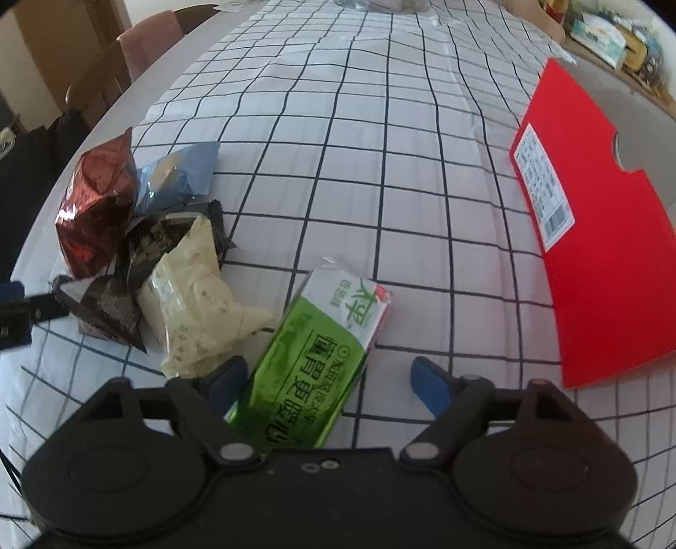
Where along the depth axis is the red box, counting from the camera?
Approximately 0.127 metres.
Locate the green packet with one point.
(313, 359)
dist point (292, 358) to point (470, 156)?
Approximately 0.215 metres.
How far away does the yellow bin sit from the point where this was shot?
I can't tell, because I don't see any yellow bin.
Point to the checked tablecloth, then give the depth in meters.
(380, 169), 0.223 metres
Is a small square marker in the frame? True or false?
False.
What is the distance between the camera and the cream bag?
Approximately 0.137 metres.
